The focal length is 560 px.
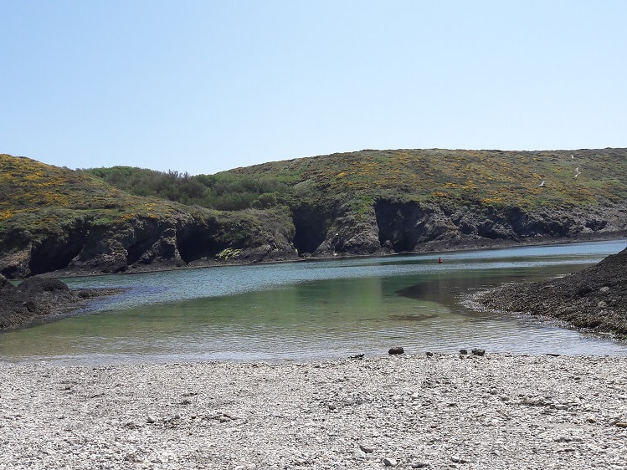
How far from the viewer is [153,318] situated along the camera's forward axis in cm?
3229

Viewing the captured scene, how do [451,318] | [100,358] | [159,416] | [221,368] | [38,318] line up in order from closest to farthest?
[159,416] → [221,368] → [100,358] → [451,318] → [38,318]

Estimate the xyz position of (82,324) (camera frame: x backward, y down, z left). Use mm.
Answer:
(-30678, 4963, 12734)

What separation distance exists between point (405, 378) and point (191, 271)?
217 feet

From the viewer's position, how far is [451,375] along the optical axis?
48.1 feet

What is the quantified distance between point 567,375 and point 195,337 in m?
16.2

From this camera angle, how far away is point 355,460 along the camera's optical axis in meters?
9.08

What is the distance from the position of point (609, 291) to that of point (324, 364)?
49.6ft

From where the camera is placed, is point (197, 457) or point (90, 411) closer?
point (197, 457)

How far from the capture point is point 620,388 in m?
12.4

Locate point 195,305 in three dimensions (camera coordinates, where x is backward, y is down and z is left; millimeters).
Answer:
(-37680, 4759, 7941)

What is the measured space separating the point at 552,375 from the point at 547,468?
6.44 metres

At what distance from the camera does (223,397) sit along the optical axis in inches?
546

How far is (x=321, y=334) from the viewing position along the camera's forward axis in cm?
2473

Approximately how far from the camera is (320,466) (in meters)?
8.88

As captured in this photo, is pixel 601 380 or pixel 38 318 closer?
pixel 601 380

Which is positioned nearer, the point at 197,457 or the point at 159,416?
the point at 197,457

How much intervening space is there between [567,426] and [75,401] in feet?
36.5

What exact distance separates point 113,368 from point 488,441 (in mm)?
13259

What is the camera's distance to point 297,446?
9.93 meters

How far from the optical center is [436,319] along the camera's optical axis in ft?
89.1

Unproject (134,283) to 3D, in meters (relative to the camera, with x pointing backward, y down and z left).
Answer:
(-60.08, 5.19, 19.28)

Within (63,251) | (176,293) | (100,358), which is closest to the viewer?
(100,358)
